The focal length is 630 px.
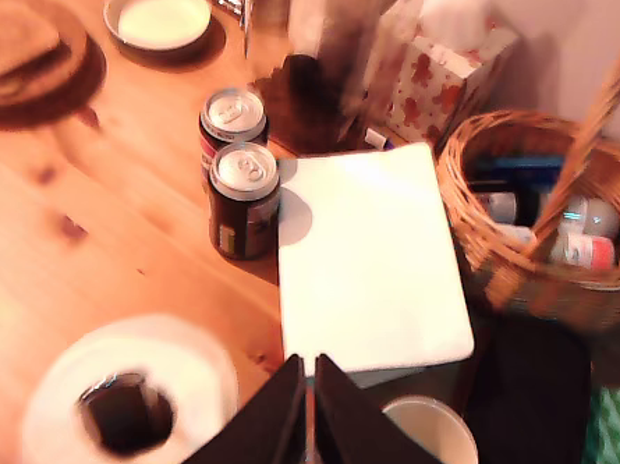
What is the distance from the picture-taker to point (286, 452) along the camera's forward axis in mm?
98

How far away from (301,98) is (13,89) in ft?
1.01

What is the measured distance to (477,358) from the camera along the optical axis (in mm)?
563

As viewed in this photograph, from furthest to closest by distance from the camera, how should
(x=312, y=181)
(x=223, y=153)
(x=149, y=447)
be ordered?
(x=312, y=181), (x=223, y=153), (x=149, y=447)

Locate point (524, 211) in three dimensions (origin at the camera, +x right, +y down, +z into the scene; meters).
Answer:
(0.208, -0.020, 0.617)

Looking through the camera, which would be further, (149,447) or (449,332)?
(449,332)

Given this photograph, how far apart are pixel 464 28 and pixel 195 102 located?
0.31m

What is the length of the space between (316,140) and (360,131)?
0.05 m

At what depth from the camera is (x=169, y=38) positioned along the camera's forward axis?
30.37 inches

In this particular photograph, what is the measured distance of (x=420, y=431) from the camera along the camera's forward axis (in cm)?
50.4

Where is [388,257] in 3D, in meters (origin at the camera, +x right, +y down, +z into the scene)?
(0.067, 0.022, 0.541)

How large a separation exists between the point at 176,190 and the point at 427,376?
31.6 cm

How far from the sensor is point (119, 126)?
0.70m

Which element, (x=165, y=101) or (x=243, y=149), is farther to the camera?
(x=165, y=101)

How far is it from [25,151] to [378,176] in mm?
374

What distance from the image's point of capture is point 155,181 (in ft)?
2.18

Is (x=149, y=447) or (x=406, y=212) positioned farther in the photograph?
(x=406, y=212)

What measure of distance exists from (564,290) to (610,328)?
0.09 m

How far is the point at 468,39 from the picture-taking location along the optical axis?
641mm

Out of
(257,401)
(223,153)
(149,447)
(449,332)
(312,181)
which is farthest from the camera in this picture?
(312,181)

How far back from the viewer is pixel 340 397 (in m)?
0.11

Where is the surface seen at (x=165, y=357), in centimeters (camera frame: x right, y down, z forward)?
(-7.7, 6.7, 33.2)

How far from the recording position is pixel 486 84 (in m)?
0.68
